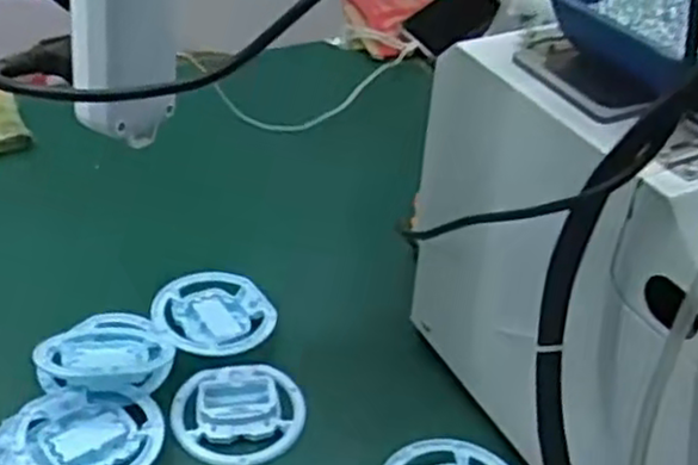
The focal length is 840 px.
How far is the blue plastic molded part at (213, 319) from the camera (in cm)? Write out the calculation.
Opposite edges: (150, 314), (277, 314)
Actual span ≈ 11.3 cm
Apparent span = 277 − 150 = 127 px
Distance = focal length × actual span ÷ apparent span = 840 × 11.3 ÷ 127 = 74.7 cm
